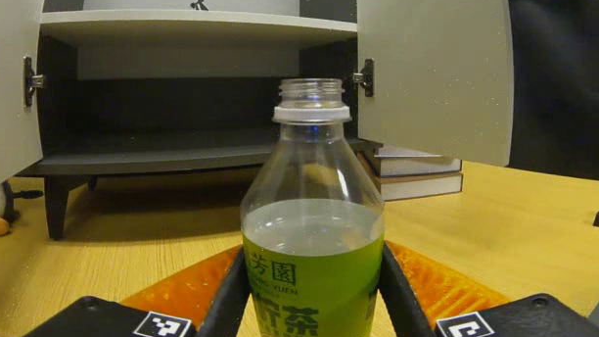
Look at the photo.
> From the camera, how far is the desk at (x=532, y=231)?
The camera is 13.6 in from the desk at (x=532, y=231).
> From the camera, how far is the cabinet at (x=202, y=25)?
The camera is 13.7 in from the cabinet at (x=202, y=25).
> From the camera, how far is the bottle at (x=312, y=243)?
The camera is 4.1 in from the bottle at (x=312, y=243).
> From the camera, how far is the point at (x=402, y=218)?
The camera is 17.6 in from the point at (x=402, y=218).
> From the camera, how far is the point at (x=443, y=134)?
The camera is 12.7 in from the point at (x=443, y=134).
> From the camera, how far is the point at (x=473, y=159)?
The camera is 11.5 in from the point at (x=473, y=159).
